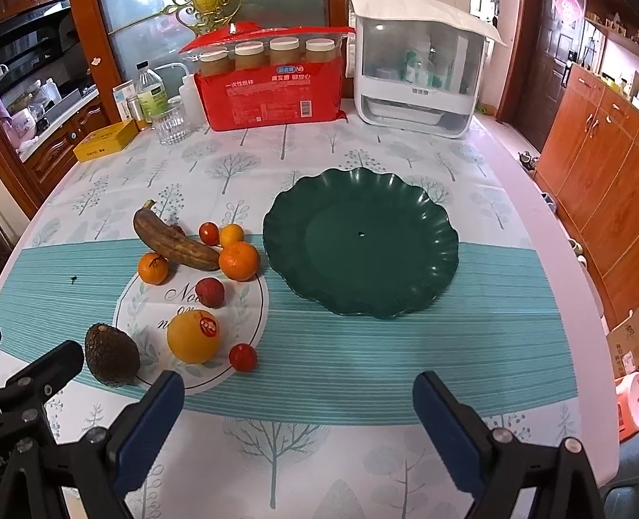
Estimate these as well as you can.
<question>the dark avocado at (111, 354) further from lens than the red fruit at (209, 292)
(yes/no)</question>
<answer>No.</answer>
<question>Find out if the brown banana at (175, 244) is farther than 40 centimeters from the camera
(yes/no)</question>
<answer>No.</answer>
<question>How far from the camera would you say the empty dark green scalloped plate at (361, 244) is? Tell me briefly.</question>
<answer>35.4 centimeters.</answer>
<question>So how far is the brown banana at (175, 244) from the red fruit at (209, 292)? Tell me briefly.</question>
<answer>7.7 centimeters</answer>
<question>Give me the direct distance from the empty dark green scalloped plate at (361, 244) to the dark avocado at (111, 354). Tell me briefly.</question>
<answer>Around 30.4 centimeters.</answer>
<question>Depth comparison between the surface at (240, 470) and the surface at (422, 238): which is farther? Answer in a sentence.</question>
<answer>The surface at (422, 238) sits farther back.</answer>
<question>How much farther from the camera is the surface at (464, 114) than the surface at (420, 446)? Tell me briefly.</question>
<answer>Approximately 27.7 centimeters.</answer>
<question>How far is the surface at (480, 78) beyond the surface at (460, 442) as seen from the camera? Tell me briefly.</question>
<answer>36.0 centimeters.</answer>
